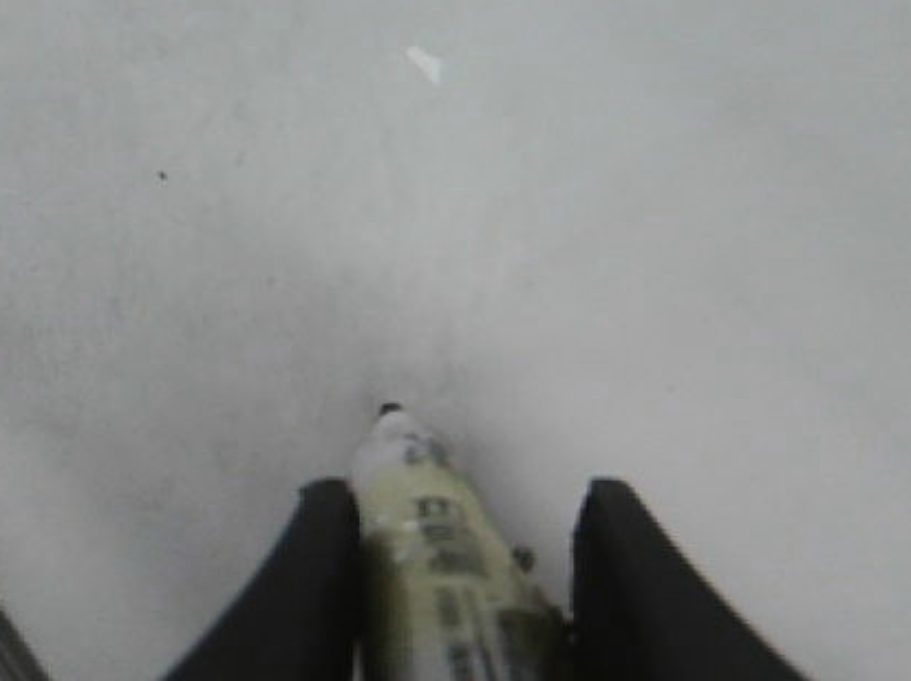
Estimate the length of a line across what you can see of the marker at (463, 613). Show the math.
Real size ~ 1.6 cm
Edges: (367, 624), (547, 604)
Size in pixels = sqrt((547 - 367)**2 + (624 - 604)**2) = 181 px
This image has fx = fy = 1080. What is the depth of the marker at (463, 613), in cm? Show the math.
Depth = focal length * real size / size in pixels = 1080 * 1.6 / 181 = 9.5 cm
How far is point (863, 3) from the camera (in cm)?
16.6
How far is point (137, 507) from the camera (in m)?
0.217
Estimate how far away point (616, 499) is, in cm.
10.7
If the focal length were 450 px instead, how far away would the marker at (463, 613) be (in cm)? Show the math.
Depth = focal length * real size / size in pixels = 450 * 1.6 / 181 = 4.0 cm
